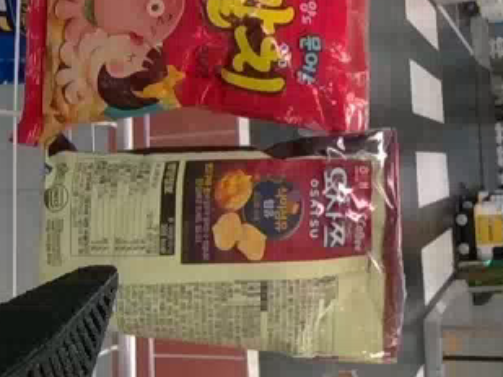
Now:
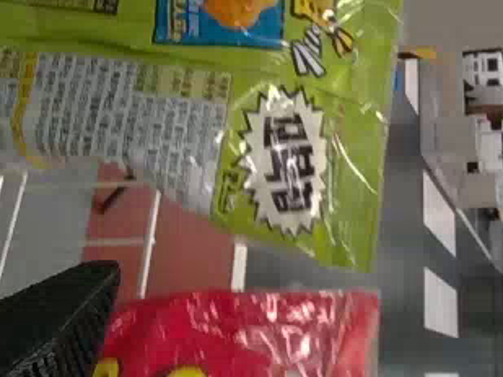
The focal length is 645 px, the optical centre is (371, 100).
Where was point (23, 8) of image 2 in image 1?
out of view
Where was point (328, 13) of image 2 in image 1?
out of view
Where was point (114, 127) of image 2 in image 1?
out of view
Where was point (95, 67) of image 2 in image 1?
out of view
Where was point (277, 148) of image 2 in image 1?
out of view
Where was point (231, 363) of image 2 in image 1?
out of view
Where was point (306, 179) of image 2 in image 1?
out of view
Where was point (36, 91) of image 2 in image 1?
out of view
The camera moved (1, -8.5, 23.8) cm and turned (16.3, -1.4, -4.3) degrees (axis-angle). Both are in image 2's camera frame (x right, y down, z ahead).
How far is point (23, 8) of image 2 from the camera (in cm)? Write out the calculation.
Match in image 1: out of view, so can't triangulate
Estimated depth ≈ 23.9 cm
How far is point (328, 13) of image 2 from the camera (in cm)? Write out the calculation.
Match in image 1: out of view, so can't triangulate
Estimated depth ≈ 25.6 cm
